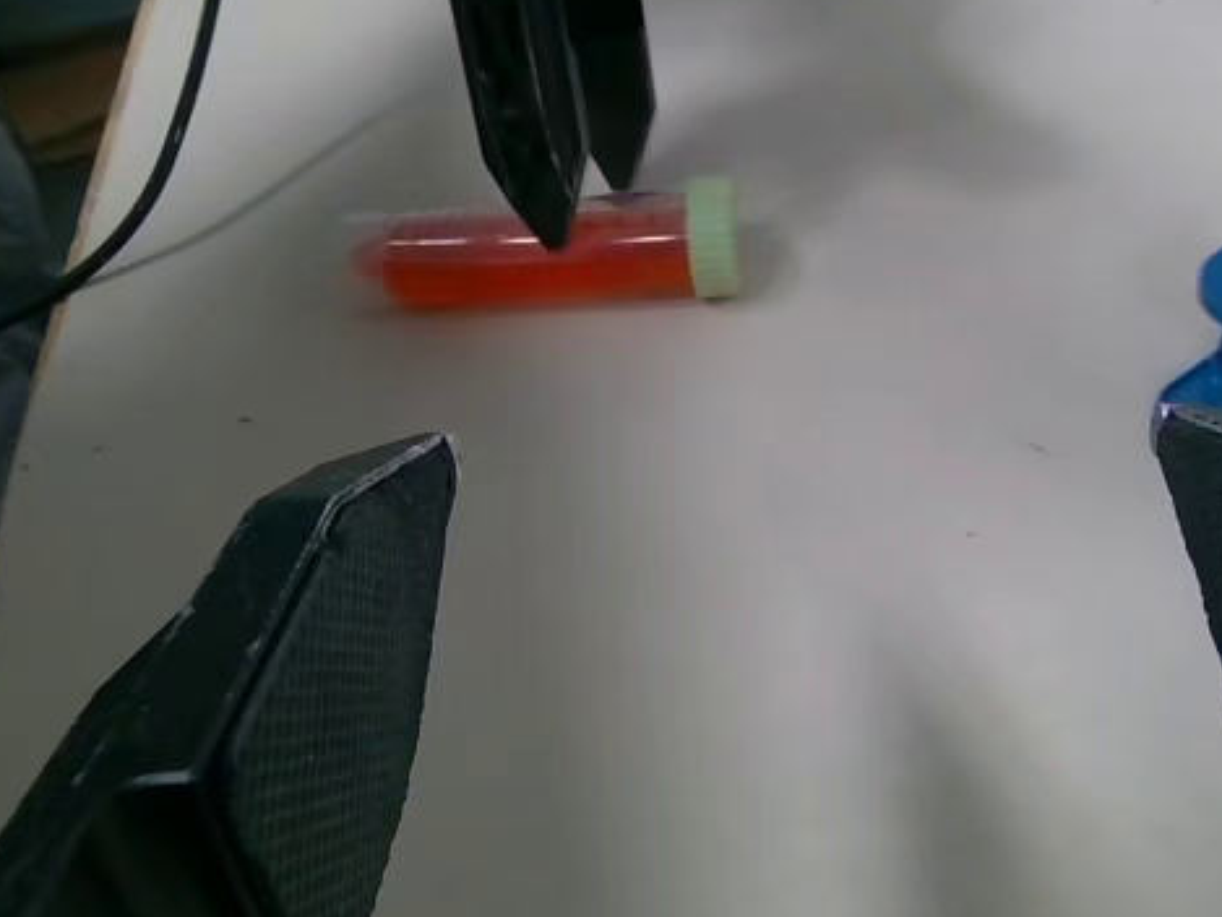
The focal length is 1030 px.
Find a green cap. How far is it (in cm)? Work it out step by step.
Pixel: (712, 204)
Edge pixels: (712, 178), (712, 298)
Apparent span = 298 − 178 = 120 px
Actual span ≈ 3.3 cm
Distance from the camera = focal length × actual span ÷ apparent span = 1030 × 3.3 ÷ 120 = 28.3 cm
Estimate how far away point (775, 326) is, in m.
0.279
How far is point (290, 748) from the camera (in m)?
0.063
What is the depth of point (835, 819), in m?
0.182
